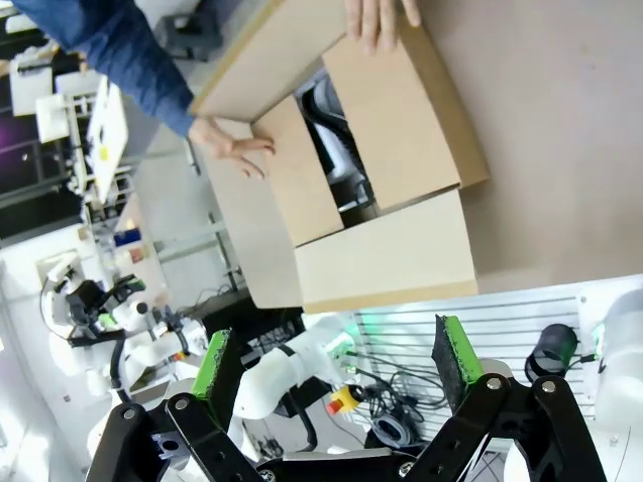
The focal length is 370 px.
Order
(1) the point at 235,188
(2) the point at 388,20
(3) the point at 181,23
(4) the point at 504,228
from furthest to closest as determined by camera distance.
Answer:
(3) the point at 181,23, (1) the point at 235,188, (4) the point at 504,228, (2) the point at 388,20

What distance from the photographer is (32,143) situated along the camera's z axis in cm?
361.7

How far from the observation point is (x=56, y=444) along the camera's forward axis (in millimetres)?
2847

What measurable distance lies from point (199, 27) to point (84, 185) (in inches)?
93.10

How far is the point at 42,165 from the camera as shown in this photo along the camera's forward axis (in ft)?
12.68

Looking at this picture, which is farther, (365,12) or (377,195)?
(377,195)

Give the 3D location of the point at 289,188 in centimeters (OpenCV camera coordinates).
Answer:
(-5.6, -9.2, 63.3)

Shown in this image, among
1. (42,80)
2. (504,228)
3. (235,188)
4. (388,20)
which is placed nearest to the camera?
(388,20)

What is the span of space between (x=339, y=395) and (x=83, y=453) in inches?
172.37

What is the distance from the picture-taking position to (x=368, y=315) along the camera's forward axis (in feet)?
3.02

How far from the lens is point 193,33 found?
2.16 m

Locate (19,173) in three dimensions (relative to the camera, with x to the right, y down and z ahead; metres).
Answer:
(-3.982, -0.909, 3.626)

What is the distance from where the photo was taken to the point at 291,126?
0.59 meters

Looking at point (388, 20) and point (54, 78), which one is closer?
point (388, 20)

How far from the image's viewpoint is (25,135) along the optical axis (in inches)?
137.05

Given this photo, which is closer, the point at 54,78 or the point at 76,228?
the point at 54,78

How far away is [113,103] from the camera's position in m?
1.66

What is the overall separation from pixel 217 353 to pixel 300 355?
0.80 m

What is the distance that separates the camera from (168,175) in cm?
314.1

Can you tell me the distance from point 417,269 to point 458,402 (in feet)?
1.15

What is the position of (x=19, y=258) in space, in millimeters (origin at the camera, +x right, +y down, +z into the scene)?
(-3865, 205, 3574)

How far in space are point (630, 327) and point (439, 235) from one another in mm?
329

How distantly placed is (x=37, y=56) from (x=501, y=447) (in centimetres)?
411.7
